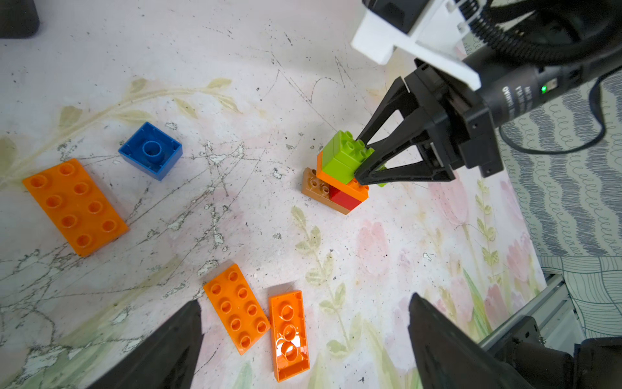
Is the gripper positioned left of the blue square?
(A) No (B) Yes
A
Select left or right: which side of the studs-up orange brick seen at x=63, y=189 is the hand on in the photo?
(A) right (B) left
A
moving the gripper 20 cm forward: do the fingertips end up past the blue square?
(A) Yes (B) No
A
